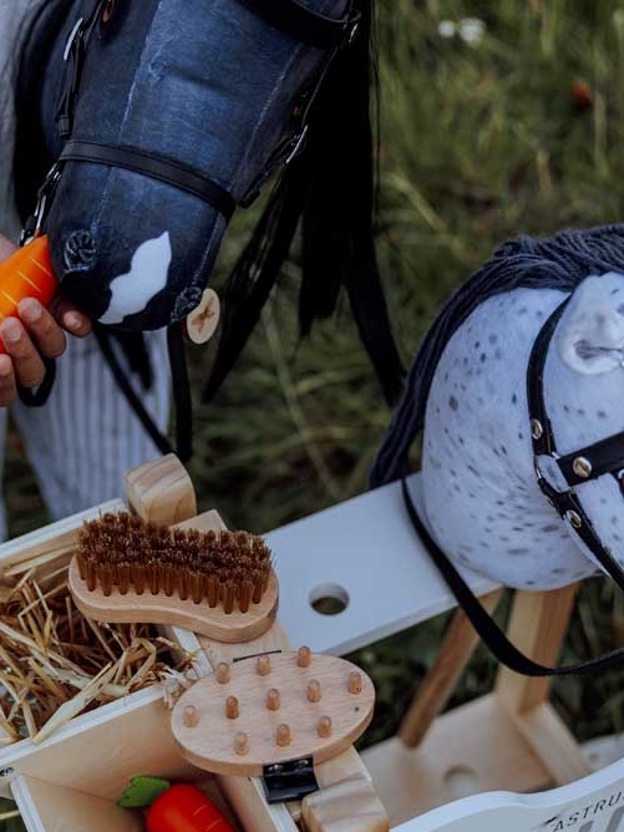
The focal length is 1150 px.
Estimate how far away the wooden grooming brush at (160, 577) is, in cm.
66.7
